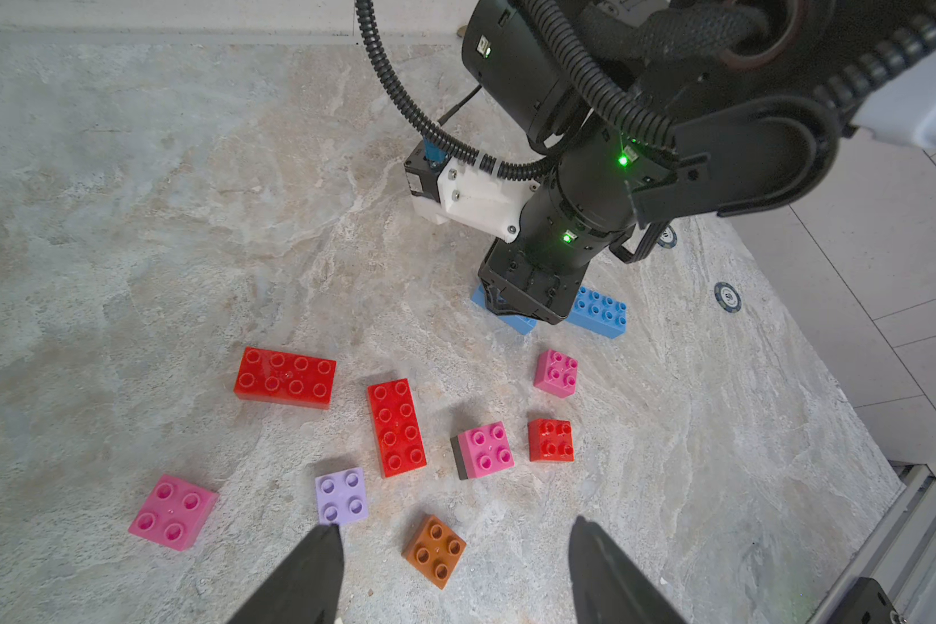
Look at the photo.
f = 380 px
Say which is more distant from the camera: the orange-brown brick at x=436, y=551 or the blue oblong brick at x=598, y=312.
Looks like the blue oblong brick.
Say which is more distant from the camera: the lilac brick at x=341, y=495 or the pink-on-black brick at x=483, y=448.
Looks like the pink-on-black brick.
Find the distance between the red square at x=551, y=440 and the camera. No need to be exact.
I'd estimate 32 cm.
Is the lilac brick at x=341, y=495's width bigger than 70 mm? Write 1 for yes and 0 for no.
0
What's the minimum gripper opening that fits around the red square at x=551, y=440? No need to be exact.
It's about 4 cm across.
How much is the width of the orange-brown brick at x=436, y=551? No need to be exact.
3 cm
